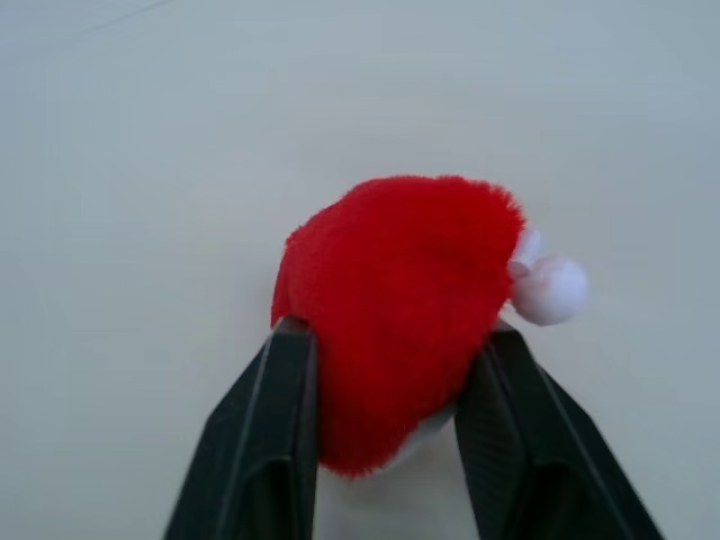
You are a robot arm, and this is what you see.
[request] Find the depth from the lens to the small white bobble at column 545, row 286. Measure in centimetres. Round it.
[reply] I'd estimate 8 cm.
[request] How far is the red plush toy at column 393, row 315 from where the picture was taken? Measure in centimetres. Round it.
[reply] Roughly 8 cm from the viewpoint.
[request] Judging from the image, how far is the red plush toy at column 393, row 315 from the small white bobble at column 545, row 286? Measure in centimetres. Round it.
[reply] Approximately 3 cm.
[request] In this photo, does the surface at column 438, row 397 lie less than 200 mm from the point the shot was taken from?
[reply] Yes.
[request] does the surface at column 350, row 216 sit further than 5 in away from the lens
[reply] No.
